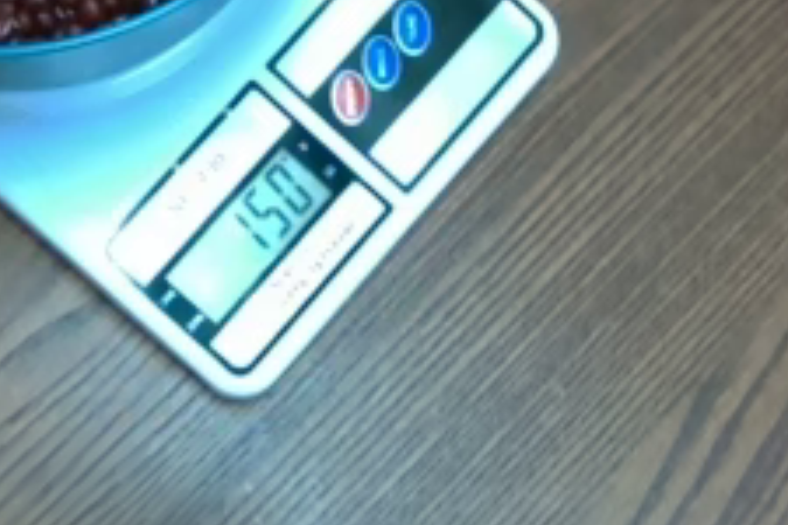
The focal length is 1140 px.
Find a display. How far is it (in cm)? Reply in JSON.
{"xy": [267, 215], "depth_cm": 32.9}
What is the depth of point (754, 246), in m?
0.351
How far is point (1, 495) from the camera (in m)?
0.335
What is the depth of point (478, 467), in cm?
34.0
